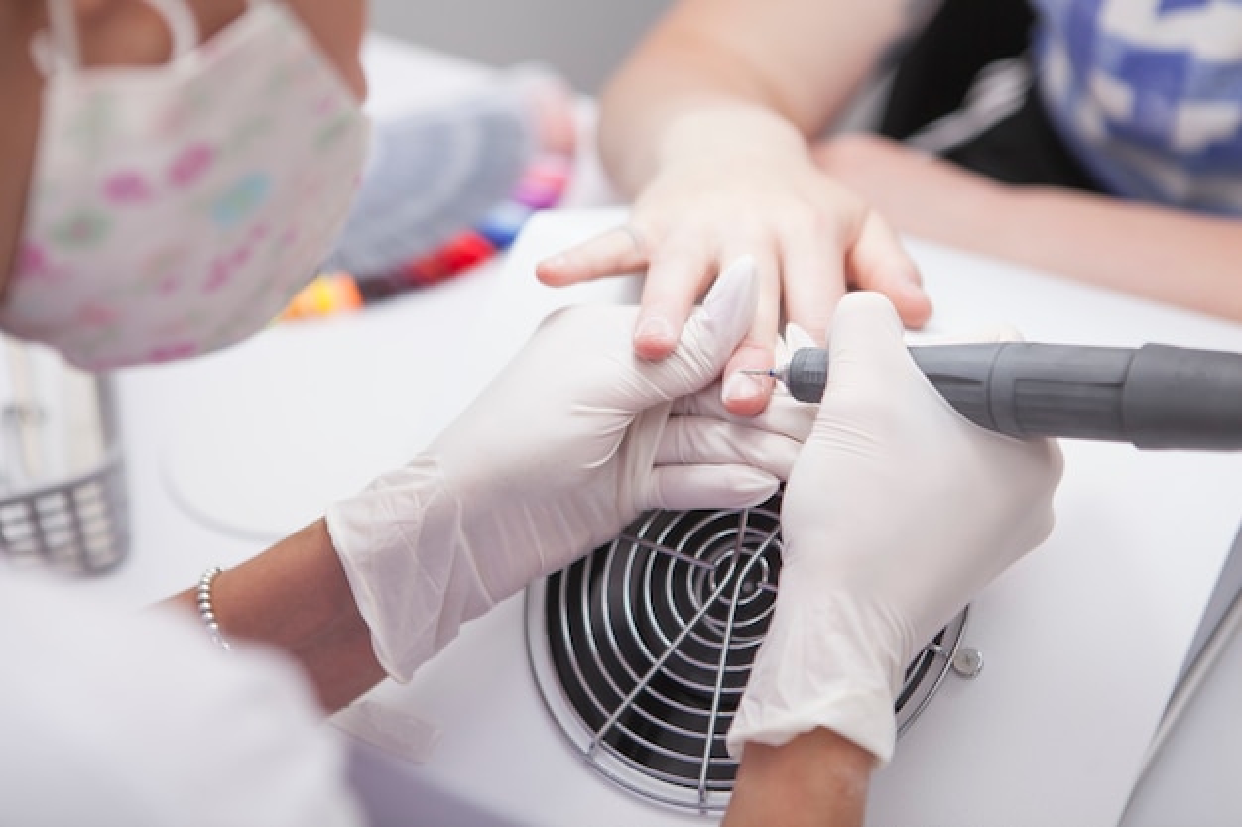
How far away from the viewer does the white latex glove seen at (558,471) sit? Reply in plain English.
778 millimeters or so.
I'd like to know the width of the white latex glove seen at (558,471). Reply in plain English.
It's about 78 millimeters across.
Depth estimate for the silver beaded bracelet seen at (209,609), please. Reply in plain English.
796 millimeters or so.
